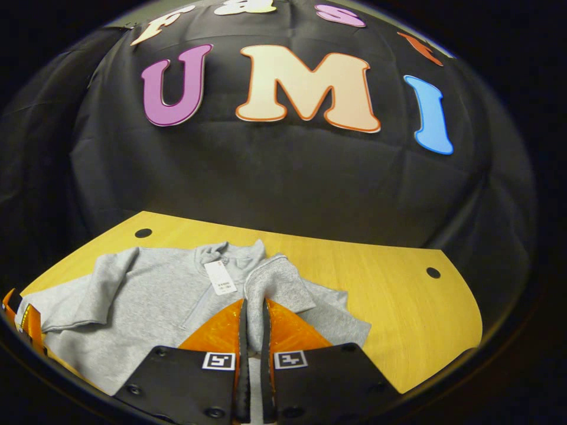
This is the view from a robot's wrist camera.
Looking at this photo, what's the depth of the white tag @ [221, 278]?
13.1 inches
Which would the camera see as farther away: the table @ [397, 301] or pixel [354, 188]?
pixel [354, 188]
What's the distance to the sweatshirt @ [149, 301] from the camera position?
9.3 inches
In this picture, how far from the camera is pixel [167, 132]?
17.3 inches
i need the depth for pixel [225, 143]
17.8 inches
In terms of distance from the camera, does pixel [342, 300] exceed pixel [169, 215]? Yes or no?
no
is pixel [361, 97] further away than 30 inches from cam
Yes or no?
no
